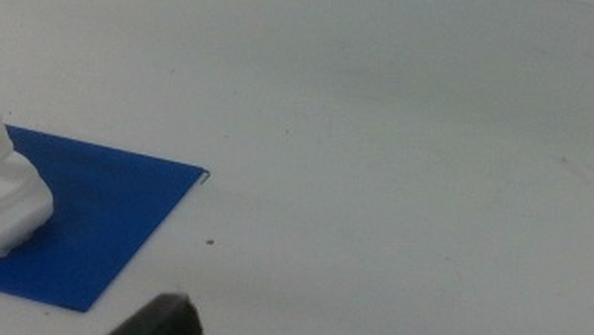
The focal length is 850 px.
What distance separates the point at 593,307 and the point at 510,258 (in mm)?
42

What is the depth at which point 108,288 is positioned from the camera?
34.9 centimetres

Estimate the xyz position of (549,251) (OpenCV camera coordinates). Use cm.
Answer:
(11.1, 3.7, 36.7)

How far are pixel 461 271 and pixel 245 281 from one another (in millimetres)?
90

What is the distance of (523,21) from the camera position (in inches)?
22.92

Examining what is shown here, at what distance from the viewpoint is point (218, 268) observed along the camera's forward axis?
0.359m

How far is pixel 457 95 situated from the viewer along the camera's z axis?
0.488 m

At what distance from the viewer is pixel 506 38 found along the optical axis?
1.834ft

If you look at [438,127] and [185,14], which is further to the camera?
[185,14]

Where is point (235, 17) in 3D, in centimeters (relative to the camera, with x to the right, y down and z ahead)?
(-4.1, -10.1, 57.8)

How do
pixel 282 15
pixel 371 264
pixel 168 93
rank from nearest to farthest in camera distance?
pixel 371 264
pixel 168 93
pixel 282 15

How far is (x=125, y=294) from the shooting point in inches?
13.65

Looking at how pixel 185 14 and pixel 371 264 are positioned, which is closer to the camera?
pixel 371 264

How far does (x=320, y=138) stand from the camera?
1.459 ft

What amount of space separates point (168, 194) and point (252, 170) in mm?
43

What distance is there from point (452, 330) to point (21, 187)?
7.07 inches

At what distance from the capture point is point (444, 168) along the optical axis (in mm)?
422

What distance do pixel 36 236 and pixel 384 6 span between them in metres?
0.315

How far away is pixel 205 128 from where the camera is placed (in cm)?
45.1

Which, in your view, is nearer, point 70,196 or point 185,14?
point 70,196

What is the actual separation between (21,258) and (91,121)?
112 mm

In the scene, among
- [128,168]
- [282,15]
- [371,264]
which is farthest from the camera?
[282,15]

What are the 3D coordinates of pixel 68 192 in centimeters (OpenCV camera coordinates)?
(-10.2, 1.1, 40.1)
